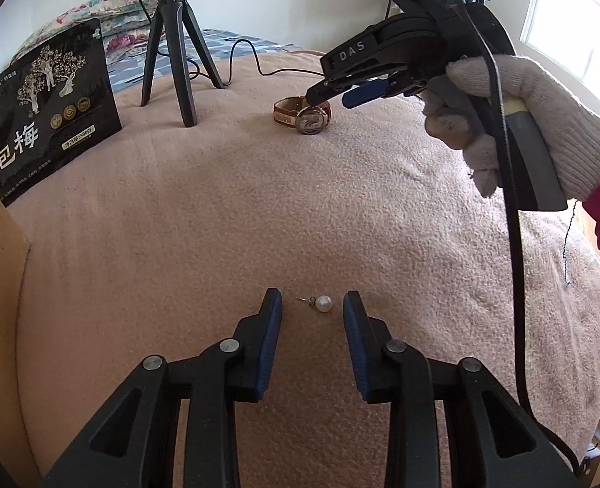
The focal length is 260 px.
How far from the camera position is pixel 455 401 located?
5.5 cm

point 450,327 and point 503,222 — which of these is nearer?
point 450,327

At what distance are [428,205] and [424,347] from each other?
11.4cm

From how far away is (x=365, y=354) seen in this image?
74 mm

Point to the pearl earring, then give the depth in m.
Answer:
[322, 302], 0.126 m

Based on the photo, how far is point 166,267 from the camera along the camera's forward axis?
0.437 feet

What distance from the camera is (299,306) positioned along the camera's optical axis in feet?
0.419

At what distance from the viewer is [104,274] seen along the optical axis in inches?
4.89

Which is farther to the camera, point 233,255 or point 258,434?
point 233,255

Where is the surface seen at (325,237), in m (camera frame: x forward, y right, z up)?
(0.155, 0.015, 0.004)

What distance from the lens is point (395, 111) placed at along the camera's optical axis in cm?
28.9

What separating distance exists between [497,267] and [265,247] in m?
0.170

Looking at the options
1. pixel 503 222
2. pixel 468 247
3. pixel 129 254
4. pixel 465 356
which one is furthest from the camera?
pixel 503 222

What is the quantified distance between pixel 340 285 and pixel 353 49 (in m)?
0.144

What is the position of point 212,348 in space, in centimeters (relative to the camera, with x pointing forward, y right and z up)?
(7.3, -2.8, -3.3)

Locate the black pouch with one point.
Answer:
[43, 107]

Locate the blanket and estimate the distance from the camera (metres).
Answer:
(225, 219), 0.157 metres

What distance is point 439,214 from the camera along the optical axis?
0.179 metres

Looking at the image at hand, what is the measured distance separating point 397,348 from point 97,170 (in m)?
0.272

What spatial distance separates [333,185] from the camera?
0.606ft
